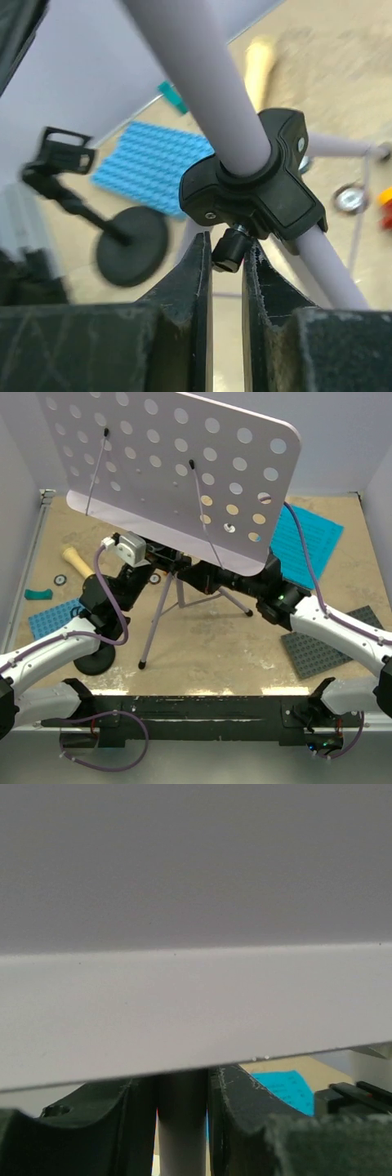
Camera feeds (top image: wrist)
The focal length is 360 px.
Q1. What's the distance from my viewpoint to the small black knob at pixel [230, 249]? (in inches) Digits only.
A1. 4.8

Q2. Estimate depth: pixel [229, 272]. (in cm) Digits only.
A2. 10.1

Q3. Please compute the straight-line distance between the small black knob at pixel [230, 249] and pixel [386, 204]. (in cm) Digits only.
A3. 28.9

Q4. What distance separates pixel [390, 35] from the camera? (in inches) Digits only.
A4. 19.3

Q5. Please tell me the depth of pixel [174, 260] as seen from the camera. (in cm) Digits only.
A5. 45.9

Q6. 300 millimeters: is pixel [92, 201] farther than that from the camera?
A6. yep

